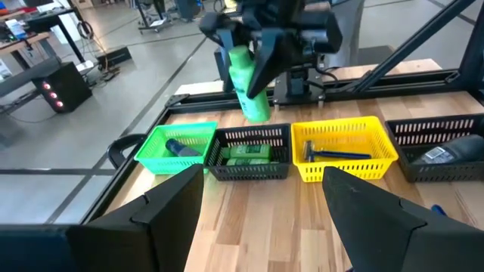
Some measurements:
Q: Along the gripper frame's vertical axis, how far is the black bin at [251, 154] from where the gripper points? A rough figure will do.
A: down: 14 centimeters
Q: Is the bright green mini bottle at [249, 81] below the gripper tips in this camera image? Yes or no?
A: no
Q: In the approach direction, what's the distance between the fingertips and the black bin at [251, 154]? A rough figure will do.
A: 34 centimeters
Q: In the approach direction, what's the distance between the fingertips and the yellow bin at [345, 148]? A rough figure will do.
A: 33 centimeters
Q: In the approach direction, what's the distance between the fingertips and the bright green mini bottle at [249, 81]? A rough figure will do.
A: 19 centimeters
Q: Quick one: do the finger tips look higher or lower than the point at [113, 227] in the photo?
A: higher
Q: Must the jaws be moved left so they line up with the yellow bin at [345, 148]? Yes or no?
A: no
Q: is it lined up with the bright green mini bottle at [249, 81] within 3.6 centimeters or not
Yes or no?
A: yes
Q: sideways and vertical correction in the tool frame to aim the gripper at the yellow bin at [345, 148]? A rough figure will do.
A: right: 18 centimeters, down: 12 centimeters
